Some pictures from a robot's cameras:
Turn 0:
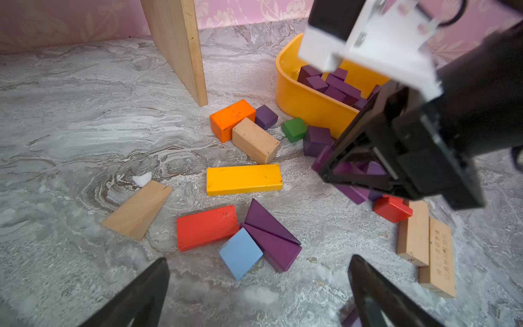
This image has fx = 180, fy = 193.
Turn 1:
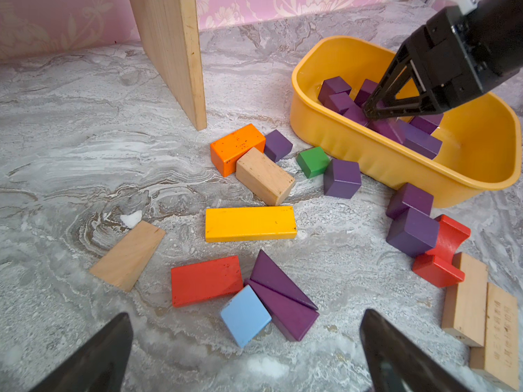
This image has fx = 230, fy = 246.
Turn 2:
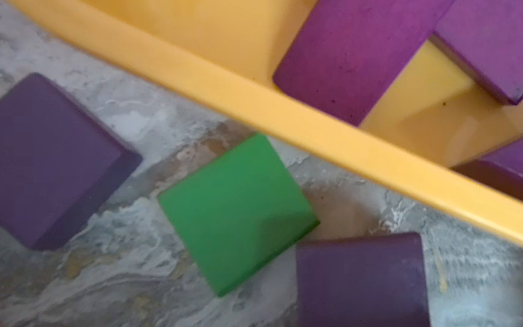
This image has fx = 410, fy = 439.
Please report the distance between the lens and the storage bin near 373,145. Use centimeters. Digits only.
6.2

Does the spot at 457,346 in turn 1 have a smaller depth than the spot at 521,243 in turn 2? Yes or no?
No.

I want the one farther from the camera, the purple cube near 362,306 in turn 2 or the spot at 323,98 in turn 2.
spot at 323,98 in turn 2

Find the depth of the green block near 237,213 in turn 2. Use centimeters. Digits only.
11.4

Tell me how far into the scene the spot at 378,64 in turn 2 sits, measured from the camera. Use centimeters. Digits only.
10.8

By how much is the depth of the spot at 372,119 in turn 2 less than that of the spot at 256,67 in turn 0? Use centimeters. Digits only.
23.9

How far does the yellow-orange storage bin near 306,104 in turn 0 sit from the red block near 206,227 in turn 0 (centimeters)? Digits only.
19.7

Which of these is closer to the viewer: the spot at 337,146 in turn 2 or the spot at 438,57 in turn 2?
spot at 337,146 in turn 2

